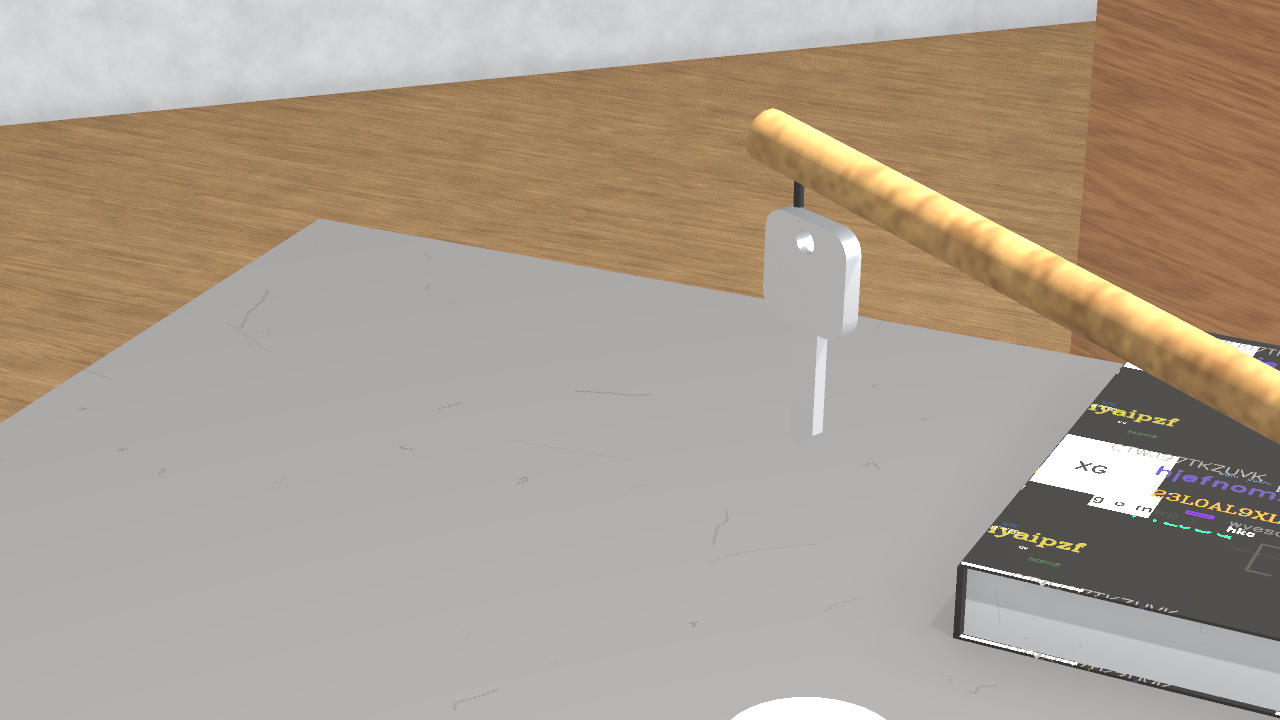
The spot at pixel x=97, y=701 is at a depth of 760 millimetres.
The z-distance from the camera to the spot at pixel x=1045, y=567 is 782 millimetres.
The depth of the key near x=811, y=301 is 427 millimetres.
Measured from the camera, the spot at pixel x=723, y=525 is 858 millimetres away.
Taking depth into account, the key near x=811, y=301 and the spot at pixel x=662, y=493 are 454 millimetres apart.
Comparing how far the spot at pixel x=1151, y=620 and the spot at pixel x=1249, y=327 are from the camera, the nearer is the spot at pixel x=1151, y=620.
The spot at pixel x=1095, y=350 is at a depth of 2482 millimetres.
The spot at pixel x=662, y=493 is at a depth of 878 millimetres.
